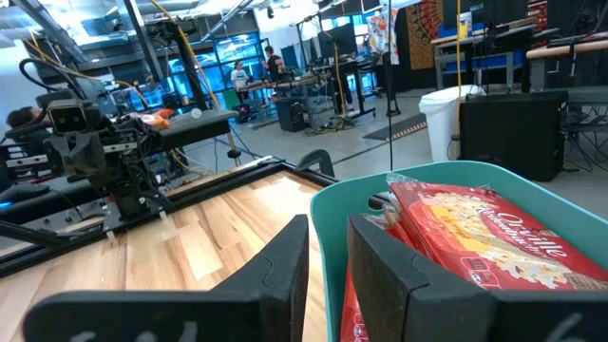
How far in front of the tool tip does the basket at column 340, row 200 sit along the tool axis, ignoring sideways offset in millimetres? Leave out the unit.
208

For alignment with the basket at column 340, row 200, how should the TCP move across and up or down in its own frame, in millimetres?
right: 31, down: 92

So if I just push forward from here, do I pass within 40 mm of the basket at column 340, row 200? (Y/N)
N

